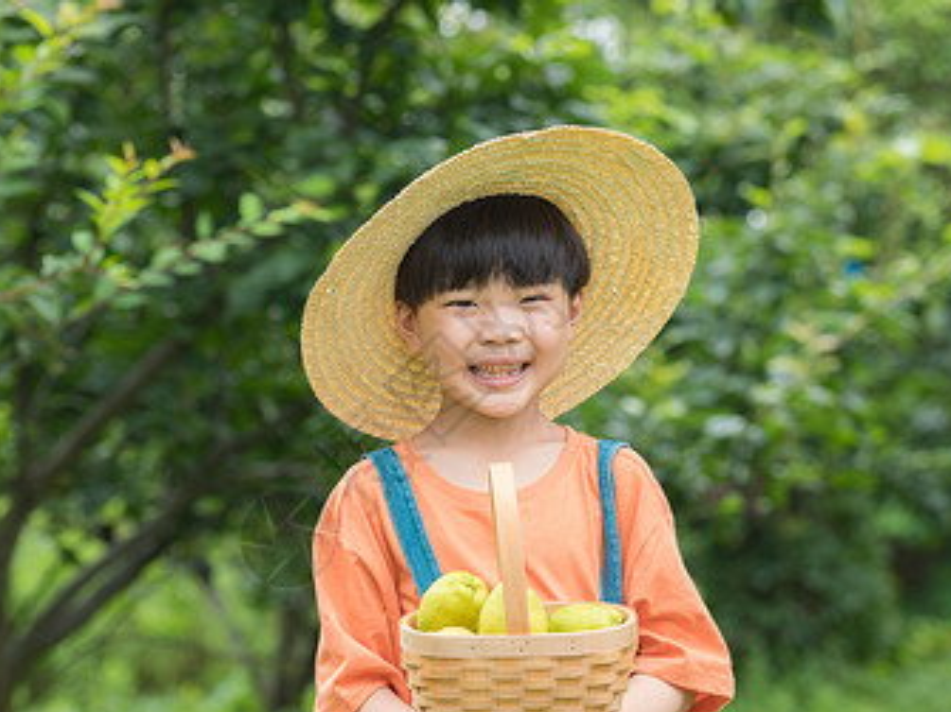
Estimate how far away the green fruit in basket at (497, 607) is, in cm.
226.7
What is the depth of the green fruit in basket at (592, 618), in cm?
229.6
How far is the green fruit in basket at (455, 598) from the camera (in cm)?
229.9
